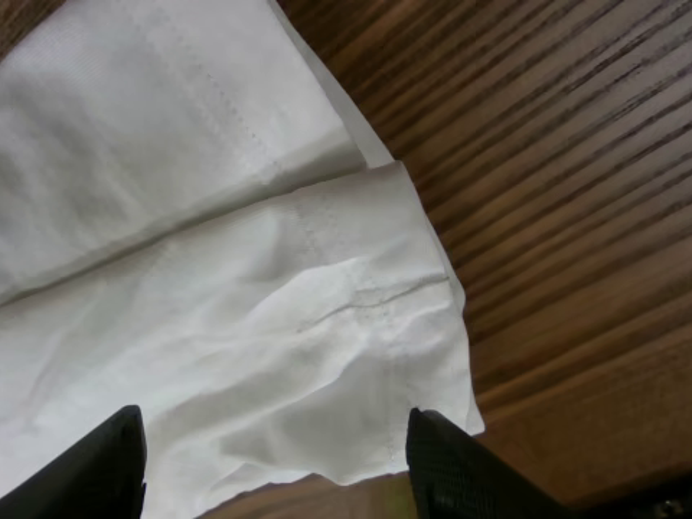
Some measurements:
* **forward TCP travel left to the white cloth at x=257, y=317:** 2 inches.
